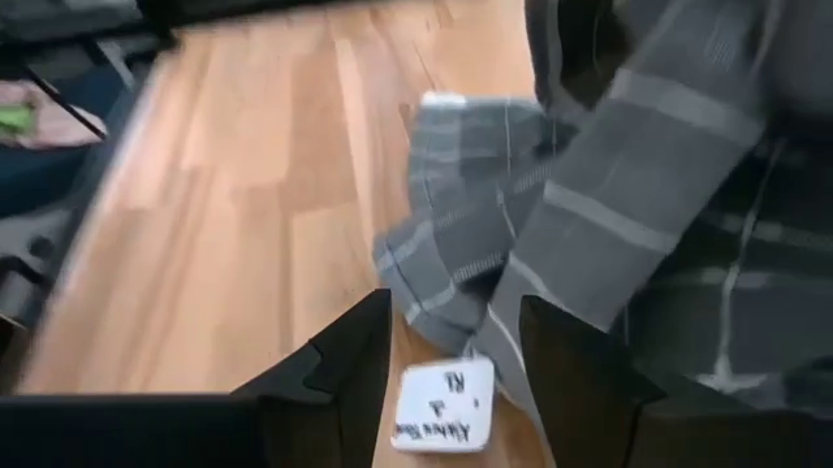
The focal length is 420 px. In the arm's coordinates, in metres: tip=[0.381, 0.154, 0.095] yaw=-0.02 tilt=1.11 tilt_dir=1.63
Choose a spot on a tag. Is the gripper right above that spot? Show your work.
Tag: pixel (443, 406)
Where the gripper would land: (473, 406)
Offset right in the picture ≈ -0.012 m
Offset up in the picture ≈ 0.003 m
Picture right, in the arm's axes = (cos(yaw), sin(yaw)) = (cos(-0.02), sin(-0.02)) = (1.000, -0.020)
Picture up, in the arm's axes = (-sin(yaw), cos(yaw)) = (0.020, 1.000)
Move = offset right * picture right + offset up * picture up = -0.012 * (1.000, -0.020) + 0.003 * (0.020, 1.000) = (-0.012, 0.003) m
Target = tip + move = (0.381, 0.154) + (-0.012, 0.003) = (0.369, 0.157) m
Distance to move = sqrt((-0.012)^2 + 0.003^2) = 0.012 m
Lined up (within 0.02 m)? 0.012 < 0.02, so yes
